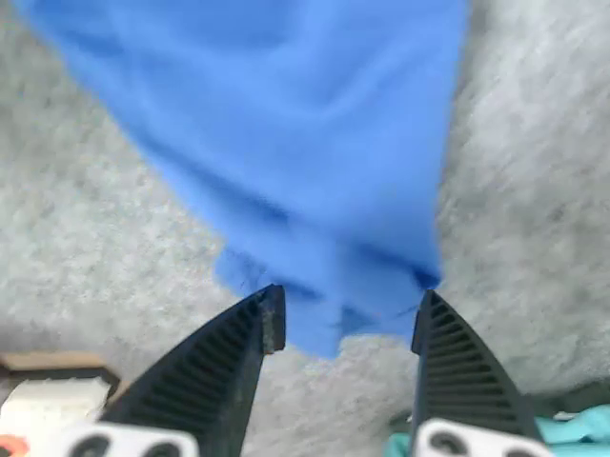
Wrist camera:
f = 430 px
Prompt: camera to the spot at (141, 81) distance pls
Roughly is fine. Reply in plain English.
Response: Along the camera's viewing axis, the spot at (141, 81) is 17 cm out.

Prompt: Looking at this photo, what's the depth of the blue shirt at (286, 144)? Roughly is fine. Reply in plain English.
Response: In this image, the depth of the blue shirt at (286, 144) is roughly 18 cm.

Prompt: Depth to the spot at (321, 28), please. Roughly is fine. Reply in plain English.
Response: The spot at (321, 28) has a depth from the camera of 16 cm.

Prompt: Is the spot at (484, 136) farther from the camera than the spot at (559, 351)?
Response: No

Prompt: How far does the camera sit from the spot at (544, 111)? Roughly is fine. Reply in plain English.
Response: The spot at (544, 111) sits 18 cm from the camera.

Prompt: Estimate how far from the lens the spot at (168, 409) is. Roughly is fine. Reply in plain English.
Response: The z-distance from the camera to the spot at (168, 409) is 8 cm.

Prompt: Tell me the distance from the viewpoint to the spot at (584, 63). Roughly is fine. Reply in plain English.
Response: In this image, the depth of the spot at (584, 63) is roughly 17 cm.

